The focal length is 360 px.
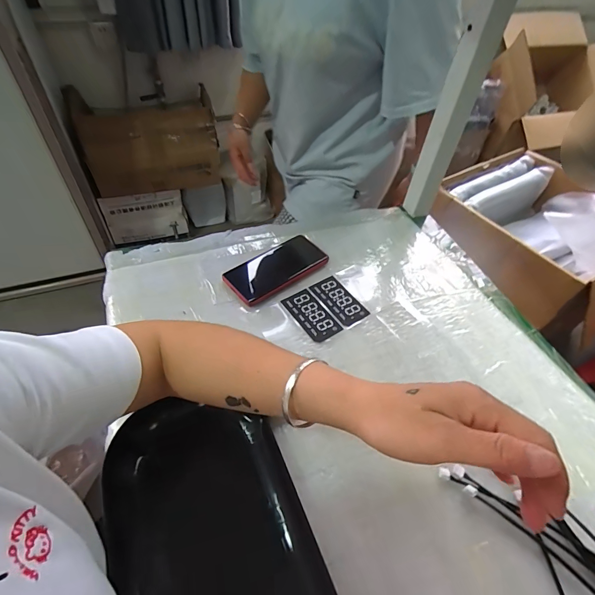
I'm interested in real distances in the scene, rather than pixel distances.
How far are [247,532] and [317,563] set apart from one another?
0.083 meters

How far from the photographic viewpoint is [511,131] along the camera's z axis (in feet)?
6.176

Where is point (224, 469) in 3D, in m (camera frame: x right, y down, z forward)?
(-0.086, 0.202, 0.420)

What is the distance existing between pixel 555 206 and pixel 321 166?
118.1 cm

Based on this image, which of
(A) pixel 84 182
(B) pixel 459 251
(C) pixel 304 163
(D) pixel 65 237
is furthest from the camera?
(D) pixel 65 237

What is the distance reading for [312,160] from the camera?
2.804 ft

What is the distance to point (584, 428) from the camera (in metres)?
0.442

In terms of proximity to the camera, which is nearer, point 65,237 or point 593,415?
point 593,415

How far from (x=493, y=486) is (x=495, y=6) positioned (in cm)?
60.0

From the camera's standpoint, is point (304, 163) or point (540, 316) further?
point (540, 316)

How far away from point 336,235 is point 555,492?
52.2 centimetres

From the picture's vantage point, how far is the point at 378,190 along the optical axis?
2.896ft

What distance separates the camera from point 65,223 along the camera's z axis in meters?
1.415

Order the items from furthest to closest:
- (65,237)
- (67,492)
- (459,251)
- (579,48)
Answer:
(579,48)
(65,237)
(459,251)
(67,492)

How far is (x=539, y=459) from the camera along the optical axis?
18.6cm

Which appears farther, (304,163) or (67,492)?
(304,163)

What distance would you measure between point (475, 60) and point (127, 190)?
1.366 metres

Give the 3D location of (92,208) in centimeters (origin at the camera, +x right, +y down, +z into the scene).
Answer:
(-80.2, -34.8, 139.8)

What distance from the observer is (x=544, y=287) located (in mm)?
1095

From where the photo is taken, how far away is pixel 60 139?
1.147 meters

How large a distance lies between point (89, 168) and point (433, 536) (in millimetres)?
1551

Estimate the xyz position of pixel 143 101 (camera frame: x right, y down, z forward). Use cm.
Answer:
(-61.8, -79.1, 143.9)

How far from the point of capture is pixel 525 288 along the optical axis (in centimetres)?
113.1
